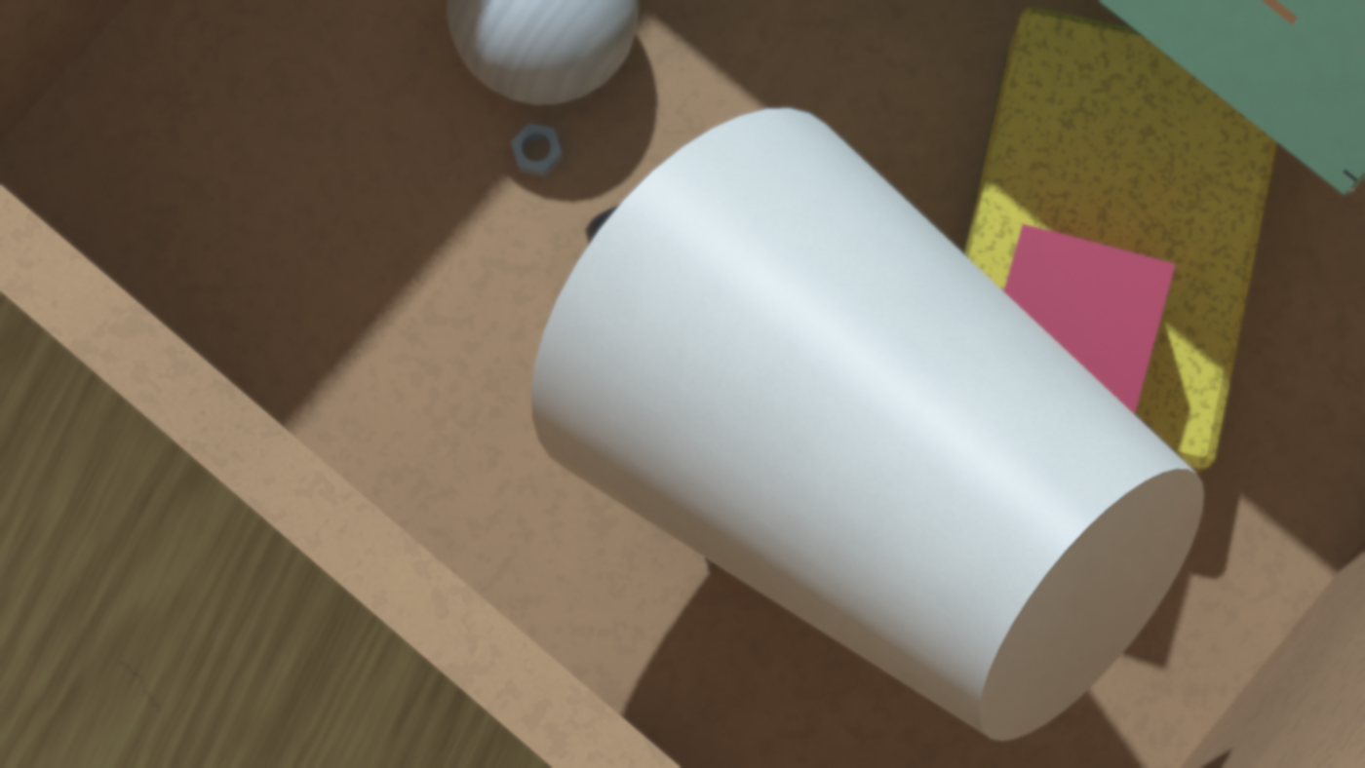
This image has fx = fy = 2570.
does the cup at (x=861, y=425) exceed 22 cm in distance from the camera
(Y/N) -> Y
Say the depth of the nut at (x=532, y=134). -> 55.0 cm
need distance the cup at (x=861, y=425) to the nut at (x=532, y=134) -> 15.2 cm
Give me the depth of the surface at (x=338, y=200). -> 55.2 cm
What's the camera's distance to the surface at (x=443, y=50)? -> 55.7 cm
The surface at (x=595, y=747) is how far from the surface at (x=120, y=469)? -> 21.1 cm
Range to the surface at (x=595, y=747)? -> 36.7 cm
